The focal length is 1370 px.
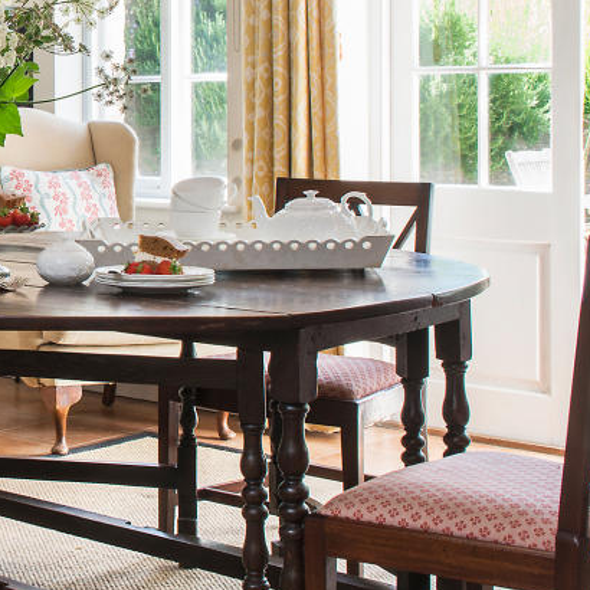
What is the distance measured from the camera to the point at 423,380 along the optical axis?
2.76m

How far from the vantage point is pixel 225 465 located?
4176 mm

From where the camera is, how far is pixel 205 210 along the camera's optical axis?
2736 millimetres

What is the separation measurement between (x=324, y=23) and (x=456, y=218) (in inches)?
30.7

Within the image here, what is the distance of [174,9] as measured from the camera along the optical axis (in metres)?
5.22

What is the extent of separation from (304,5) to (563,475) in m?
2.87

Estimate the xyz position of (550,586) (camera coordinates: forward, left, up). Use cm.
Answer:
(195, -34, -39)

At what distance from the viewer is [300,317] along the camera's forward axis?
6.96 ft

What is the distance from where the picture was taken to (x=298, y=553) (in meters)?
2.21

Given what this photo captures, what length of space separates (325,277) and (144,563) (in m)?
1.10

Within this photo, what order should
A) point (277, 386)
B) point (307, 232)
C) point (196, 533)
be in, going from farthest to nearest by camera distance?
point (196, 533) → point (307, 232) → point (277, 386)

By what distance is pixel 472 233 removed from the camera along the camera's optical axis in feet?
15.0

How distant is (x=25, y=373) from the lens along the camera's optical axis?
7.83 ft

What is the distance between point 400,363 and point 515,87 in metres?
1.94

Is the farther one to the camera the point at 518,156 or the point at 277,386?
the point at 518,156

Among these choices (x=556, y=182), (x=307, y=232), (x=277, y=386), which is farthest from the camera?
(x=556, y=182)

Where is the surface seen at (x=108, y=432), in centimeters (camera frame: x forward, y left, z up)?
(467, 63, -46)

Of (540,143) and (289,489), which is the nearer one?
(289,489)

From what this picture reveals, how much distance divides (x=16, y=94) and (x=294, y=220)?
2.14 feet

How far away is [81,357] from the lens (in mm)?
2302

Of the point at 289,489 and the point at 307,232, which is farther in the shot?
the point at 307,232

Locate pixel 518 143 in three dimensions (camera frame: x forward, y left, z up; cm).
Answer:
(448, -72, 49)

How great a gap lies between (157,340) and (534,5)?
5.26 feet
